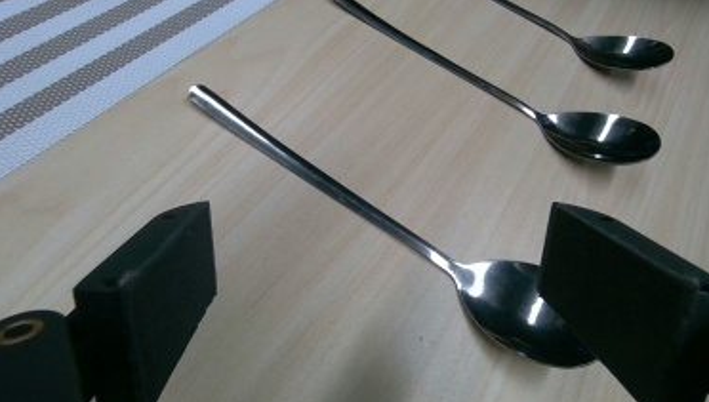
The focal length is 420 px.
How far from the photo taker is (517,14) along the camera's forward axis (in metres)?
0.27

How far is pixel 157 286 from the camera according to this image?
0.235ft

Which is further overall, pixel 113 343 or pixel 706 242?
pixel 706 242

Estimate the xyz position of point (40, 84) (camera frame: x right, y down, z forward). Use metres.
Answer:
(-0.130, -0.048, 0.165)

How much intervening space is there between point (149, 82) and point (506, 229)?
0.17m

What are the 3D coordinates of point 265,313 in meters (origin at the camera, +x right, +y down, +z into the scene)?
(-0.030, 0.038, 0.139)

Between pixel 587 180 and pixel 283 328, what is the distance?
160 millimetres

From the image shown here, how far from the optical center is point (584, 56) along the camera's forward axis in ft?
0.83

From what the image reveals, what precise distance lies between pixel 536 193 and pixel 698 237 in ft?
0.26

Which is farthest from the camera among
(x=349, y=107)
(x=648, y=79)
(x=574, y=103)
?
(x=648, y=79)

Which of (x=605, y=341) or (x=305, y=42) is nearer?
(x=605, y=341)

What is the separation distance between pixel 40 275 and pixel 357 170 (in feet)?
0.39

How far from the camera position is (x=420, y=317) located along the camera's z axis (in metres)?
0.15

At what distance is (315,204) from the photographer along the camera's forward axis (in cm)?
16.5

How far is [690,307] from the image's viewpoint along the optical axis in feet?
0.21

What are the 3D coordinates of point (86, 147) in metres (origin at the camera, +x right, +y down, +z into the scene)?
(-0.104, -0.021, 0.156)

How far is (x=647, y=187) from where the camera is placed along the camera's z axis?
20.8 centimetres

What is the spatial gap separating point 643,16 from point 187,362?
358 mm

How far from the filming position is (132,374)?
6.6 cm

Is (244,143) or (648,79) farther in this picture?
(648,79)

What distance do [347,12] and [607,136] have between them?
0.15 meters

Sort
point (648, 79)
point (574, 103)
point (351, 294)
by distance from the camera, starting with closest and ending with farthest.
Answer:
1. point (351, 294)
2. point (574, 103)
3. point (648, 79)

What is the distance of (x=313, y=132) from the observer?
0.600 ft
